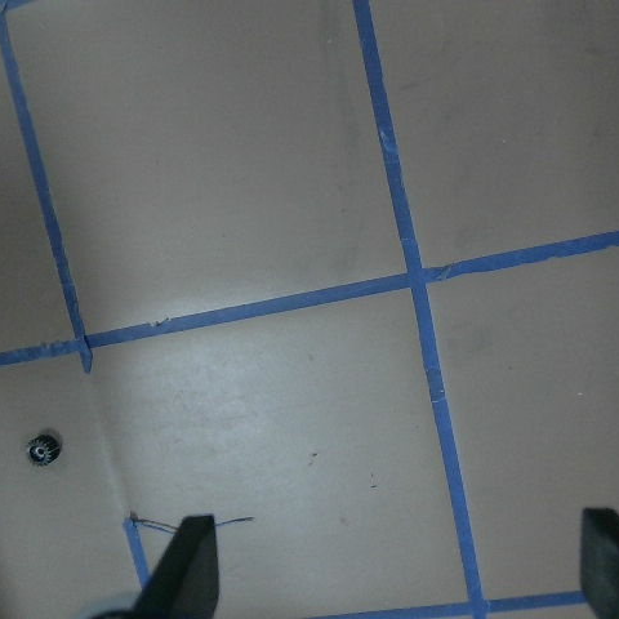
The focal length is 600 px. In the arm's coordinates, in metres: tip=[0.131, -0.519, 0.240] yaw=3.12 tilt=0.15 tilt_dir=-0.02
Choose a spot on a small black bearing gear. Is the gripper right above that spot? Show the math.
Small black bearing gear: pixel (45, 448)
Going straight down, the gripper lands at: (426, 360)
Gap right in the picture ≈ -0.285 m
Gap up in the picture ≈ -0.068 m
Picture right, in the arm's axes = (cos(yaw), sin(yaw)) = (cos(3.12), sin(3.12)) = (-1.000, 0.022)
Picture up, in the arm's axes = (-sin(yaw), cos(yaw)) = (-0.022, -1.000)
Move = gap right × picture right + gap up × picture up = -0.285 × (-1.000, 0.022) + (-0.068) × (-0.022, -1.000) = (0.286, 0.062) m
New position = tip + move = (0.131, -0.519) + (0.286, 0.062) = (0.417, -0.457) m
Distance to move = √(0.286² + 0.062²) = 0.293 m
Lined up (within 0.02 m)? 0.293 ≥ 0.02, so no
